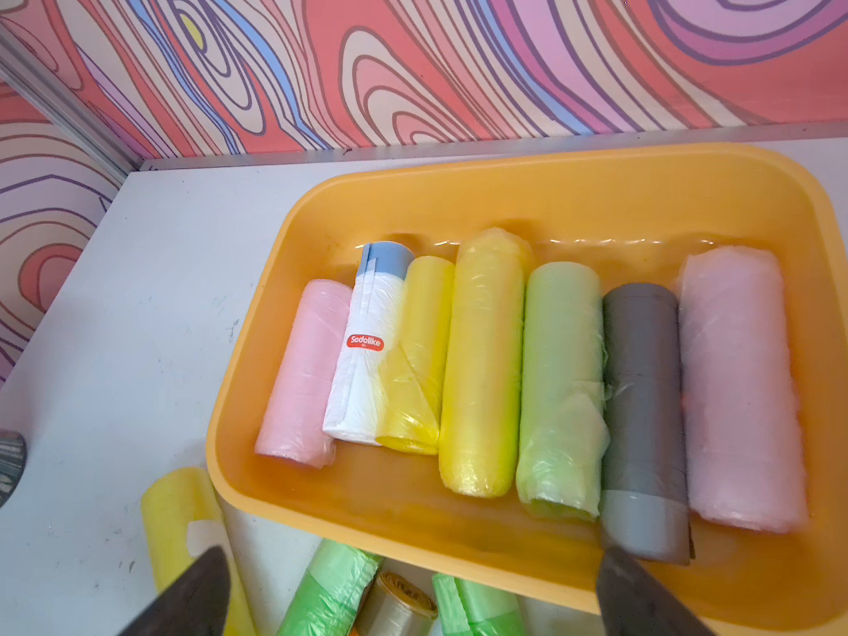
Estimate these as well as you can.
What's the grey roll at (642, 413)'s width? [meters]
approx. 0.04m
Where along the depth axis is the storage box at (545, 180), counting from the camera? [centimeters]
approx. 30cm
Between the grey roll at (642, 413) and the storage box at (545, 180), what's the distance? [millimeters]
approx. 160mm
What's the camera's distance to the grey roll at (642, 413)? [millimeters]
approx. 233mm
